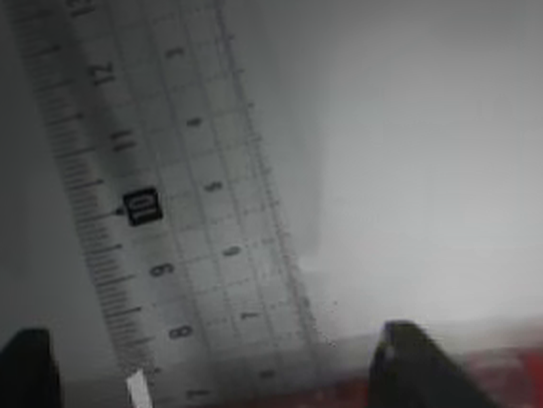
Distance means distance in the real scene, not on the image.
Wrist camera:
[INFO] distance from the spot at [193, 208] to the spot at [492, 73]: 0.049 m
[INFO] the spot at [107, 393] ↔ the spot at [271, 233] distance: 0.039 m
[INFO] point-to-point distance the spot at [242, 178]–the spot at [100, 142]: 0.022 m
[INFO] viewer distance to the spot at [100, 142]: 0.136 m
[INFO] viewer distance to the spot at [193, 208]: 0.140 m
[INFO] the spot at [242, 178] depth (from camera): 0.140 m
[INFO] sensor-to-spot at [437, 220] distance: 0.148 m
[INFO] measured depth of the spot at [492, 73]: 0.140 m
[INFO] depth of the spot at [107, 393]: 0.153 m
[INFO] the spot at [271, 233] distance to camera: 0.143 m
